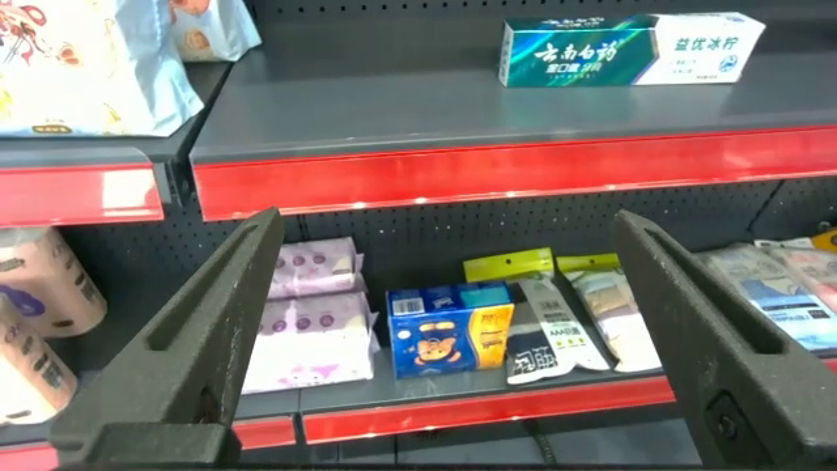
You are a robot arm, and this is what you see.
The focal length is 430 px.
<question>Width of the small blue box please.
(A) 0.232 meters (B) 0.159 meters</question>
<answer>B</answer>
